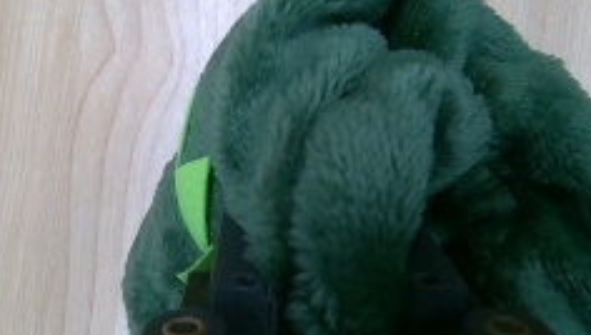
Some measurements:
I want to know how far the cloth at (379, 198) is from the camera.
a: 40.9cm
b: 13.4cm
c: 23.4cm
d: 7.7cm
d: 7.7cm

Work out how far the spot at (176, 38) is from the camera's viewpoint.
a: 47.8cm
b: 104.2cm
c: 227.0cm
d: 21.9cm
d: 21.9cm

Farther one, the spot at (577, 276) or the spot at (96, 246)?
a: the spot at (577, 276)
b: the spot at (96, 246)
b: the spot at (96, 246)

